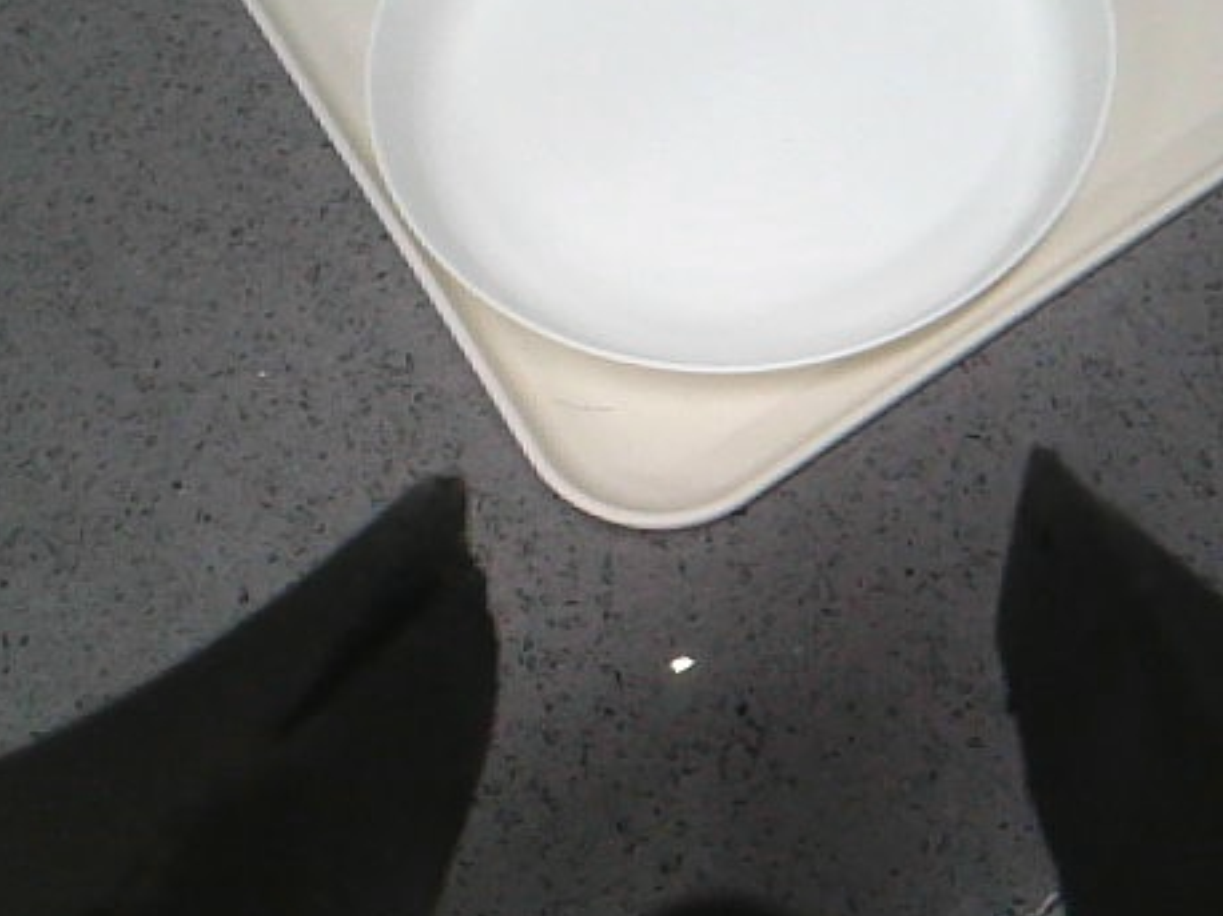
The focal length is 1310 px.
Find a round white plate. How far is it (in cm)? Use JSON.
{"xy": [741, 57], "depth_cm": 33.8}
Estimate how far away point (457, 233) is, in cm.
31.1
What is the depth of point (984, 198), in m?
0.31
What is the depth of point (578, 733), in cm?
26.6
